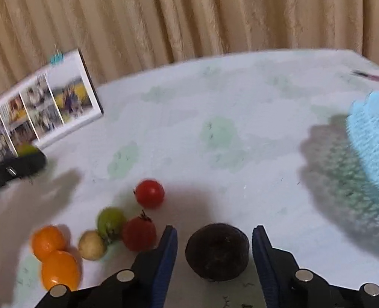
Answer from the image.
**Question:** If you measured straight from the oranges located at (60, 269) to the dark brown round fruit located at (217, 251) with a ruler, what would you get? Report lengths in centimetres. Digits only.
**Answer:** 12.9

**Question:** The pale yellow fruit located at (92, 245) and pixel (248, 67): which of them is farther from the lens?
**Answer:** pixel (248, 67)

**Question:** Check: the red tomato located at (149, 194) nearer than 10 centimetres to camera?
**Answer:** no

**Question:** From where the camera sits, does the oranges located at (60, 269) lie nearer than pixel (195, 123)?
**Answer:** yes

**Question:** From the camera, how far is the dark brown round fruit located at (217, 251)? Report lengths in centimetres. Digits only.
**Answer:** 12.5

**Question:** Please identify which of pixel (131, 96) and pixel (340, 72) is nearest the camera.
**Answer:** pixel (340, 72)

